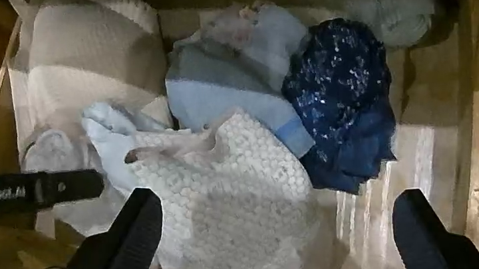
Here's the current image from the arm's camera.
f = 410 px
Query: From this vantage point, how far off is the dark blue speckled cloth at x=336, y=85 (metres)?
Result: 0.231 m
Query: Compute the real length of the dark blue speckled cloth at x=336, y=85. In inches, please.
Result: 4.1 in
